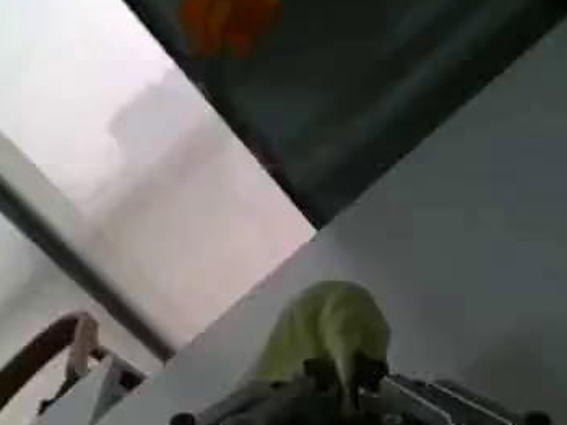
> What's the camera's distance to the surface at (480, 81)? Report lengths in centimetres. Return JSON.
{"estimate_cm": 150.2}
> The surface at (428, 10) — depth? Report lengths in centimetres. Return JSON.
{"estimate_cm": 147.6}
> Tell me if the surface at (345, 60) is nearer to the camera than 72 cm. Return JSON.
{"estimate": false}
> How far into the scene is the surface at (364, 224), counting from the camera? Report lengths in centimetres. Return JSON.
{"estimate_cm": 55.4}
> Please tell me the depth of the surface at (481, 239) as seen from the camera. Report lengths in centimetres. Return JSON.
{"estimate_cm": 38.6}
